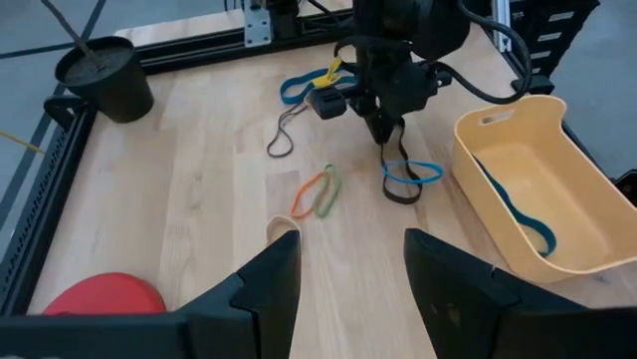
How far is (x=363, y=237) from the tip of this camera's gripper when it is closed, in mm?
294

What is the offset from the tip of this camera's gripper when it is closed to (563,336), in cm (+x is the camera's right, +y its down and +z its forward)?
(2.4, 0.3, -6.5)

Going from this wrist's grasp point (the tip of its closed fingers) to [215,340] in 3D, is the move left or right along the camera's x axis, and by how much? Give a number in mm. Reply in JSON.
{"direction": "left", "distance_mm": 24}

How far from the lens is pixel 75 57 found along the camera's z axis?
0.502m

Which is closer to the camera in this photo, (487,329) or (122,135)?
(487,329)

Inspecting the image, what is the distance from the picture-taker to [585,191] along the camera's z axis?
0.368 metres

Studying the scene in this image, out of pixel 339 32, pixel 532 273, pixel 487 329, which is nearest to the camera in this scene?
pixel 487 329

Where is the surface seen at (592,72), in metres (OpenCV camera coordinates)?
(1.382, -0.562, 1.622)

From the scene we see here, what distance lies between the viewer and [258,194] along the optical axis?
0.445 m

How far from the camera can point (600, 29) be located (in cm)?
179.3

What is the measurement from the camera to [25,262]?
40.9cm

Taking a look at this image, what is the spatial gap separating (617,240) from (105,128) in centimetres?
73.5

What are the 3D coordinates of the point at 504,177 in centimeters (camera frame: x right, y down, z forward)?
(24.0, -0.8, 42.0)

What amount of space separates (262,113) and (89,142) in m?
0.294

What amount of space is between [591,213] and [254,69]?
550 mm

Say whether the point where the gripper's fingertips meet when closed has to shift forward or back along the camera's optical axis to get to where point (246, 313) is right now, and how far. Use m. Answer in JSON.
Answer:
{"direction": "back", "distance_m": 0.054}

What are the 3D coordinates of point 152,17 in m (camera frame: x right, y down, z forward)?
(-1.248, -1.224, 2.366)

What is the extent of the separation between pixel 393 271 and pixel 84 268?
0.390 metres

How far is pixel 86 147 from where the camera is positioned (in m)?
0.527

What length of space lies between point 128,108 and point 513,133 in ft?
1.897

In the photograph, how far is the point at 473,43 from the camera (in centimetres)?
57.5

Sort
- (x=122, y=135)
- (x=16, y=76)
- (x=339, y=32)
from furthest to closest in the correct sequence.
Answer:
(x=16, y=76)
(x=339, y=32)
(x=122, y=135)

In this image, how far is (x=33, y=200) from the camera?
1.525 ft

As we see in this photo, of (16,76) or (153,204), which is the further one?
(16,76)

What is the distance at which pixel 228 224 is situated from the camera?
42.4cm

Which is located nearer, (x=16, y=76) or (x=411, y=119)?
(x=411, y=119)

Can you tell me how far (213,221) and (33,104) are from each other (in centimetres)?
226.8
